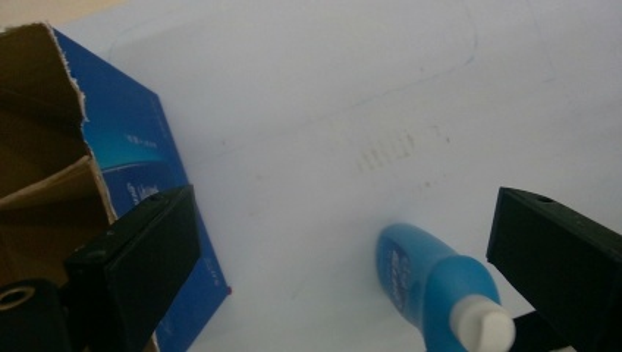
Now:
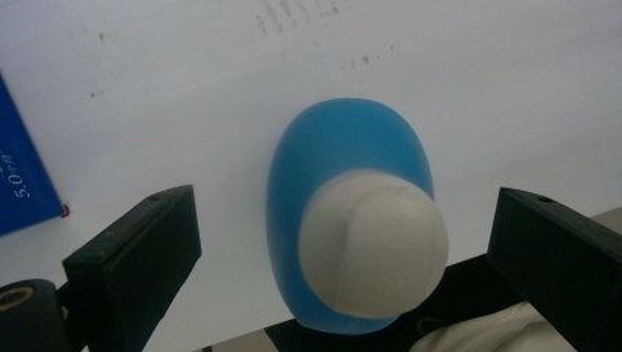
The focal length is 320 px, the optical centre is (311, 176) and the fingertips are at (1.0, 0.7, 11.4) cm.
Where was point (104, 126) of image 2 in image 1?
[258, 234]
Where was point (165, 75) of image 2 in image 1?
[297, 199]
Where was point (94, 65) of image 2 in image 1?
[253, 195]
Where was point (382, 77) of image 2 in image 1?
[438, 193]
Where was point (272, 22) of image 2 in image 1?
[366, 164]
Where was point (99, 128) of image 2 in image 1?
[254, 235]
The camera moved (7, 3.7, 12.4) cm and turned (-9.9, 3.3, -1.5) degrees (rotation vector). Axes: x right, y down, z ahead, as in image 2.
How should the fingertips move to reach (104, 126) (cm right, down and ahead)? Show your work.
In image 1: (258, 234)
Lens distortion: small
Corrected for the turn = (258, 234) rotated by (9.9, -3.3, 1.5) degrees = (239, 177)
Shift in x = 239 - 104 = 135 px
Pixels from centre = 239 - 311 = -72 px
Depth = (focal length × move right - pixels from centre × move ahead) / shift = (320 × 7 - (-72) × 12.4) / 135 = (2240 - (-892.8)) / 135 = 3132.8 / 135 = 23.2 cm
Right of the camera = (x - centre x) × depth / focal length = (104 - 311) × 23.2 / 320 = -15.0 cm
Down from the camera = (y - centre y) × depth / focal length = (126 - 176) × 23.2 / 320 = -3.6 cm
From the fingertips = (right, down, depth) - fingertips = (-15.0, -3.6, 23.2) - (1.0, 0.7, 11.4) = (-16.0, -4.3, 11.8) cm
Would closing now pinch that exact spot? no
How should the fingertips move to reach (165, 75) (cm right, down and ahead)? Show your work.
In image 1: (297, 199)
Lens distortion: small
Corrected for the turn = (297, 199) rotated by (9.9, -3.3, 1.5) degrees = (278, 143)
Shift in x = 278 - 165 = 113 px
Pixels from centre = 278 - 311 = -33 px
Depth = (focal length × move right - pixels from centre × move ahead) / shift = (320 × 7 - (-33) × 12.4) / 113 = (2240 - (-409.2)) / 113 = 2649.2 / 113 = 23.4 cm
Right of the camera = (x - centre x) × depth / focal length = (165 - 311) × 23.4 / 320 = -10.7 cm
Down from the camera = (y - centre y) × depth / focal length = (75 - 176) × 23.4 / 320 = -7.4 cm
From the fingertips = (right, down, depth) - fingertips = (-10.7, -7.4, 23.4) - (1.0, 0.7, 11.4) = (-11.7, -8.1, 12.0) cm
Would closing now pinch that exact spot? no
